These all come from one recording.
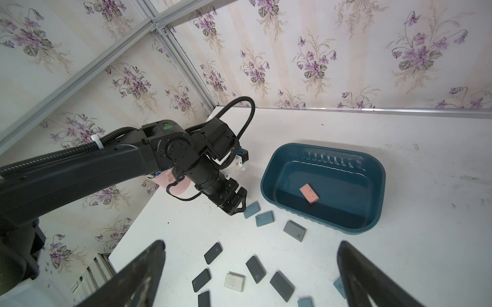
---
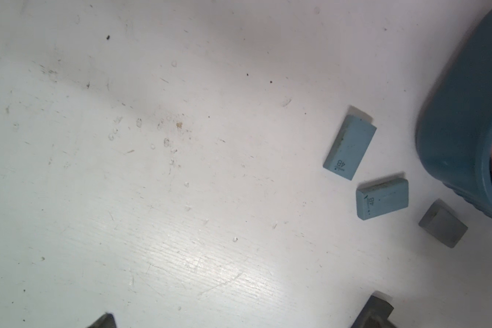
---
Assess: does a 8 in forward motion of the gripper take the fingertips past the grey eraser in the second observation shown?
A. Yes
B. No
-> A
